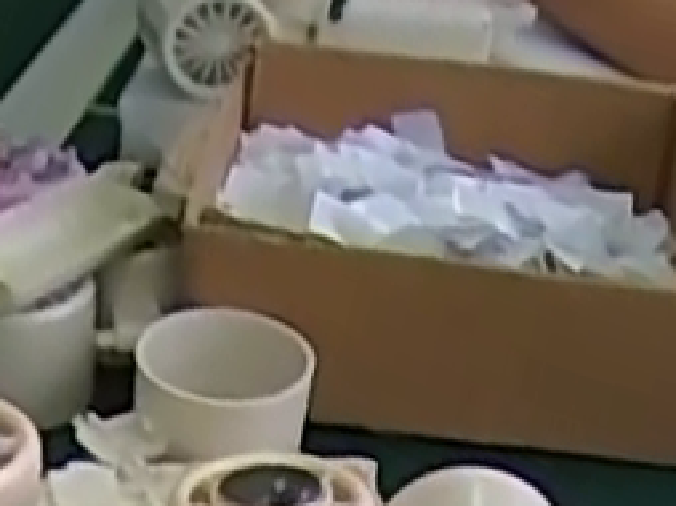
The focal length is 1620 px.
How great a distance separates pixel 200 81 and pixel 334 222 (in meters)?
0.140

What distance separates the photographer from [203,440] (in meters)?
0.516

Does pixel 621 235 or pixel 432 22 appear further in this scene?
pixel 432 22

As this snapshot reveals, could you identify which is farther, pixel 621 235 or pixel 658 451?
pixel 621 235

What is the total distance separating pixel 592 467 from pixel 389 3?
0.283m

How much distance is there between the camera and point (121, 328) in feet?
1.889

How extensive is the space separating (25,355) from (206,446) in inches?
2.95

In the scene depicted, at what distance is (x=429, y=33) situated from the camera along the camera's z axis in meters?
0.748

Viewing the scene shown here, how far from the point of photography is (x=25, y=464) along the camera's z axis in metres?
0.465

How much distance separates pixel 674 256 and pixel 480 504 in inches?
9.69

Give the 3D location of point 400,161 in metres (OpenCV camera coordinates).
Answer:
(0.026, -0.038, 0.672)

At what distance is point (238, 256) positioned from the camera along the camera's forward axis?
54.0 centimetres

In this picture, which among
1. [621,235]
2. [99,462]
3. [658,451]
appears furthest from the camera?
[621,235]

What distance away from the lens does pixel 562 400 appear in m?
0.547

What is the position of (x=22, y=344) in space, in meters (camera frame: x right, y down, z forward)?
(-0.104, 0.030, 0.546)

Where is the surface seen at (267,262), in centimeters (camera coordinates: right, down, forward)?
(-2.3, 0.3, 53.7)

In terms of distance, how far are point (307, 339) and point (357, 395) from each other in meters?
0.034

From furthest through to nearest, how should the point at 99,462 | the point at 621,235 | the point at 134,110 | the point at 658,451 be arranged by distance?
the point at 134,110
the point at 621,235
the point at 658,451
the point at 99,462

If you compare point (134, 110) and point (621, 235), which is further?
point (134, 110)

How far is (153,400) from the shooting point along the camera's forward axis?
517 millimetres

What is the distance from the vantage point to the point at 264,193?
64.6 centimetres

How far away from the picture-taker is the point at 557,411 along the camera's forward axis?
0.552 meters

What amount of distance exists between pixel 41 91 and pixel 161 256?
1.588ft
